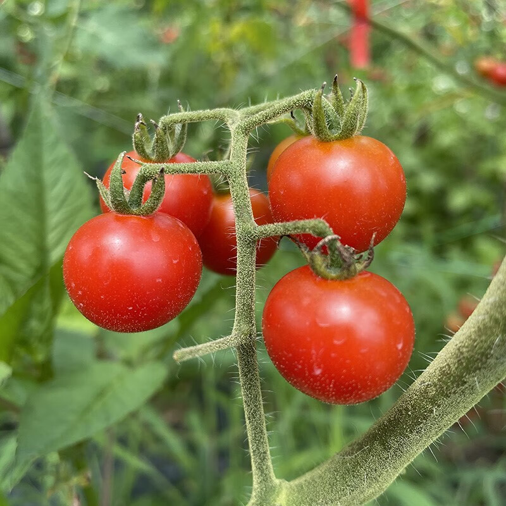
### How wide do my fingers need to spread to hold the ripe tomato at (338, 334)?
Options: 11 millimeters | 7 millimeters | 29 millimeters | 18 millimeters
29 millimeters

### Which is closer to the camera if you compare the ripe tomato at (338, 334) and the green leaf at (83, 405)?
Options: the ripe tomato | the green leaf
the ripe tomato

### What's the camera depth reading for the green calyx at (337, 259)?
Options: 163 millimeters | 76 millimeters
163 millimeters

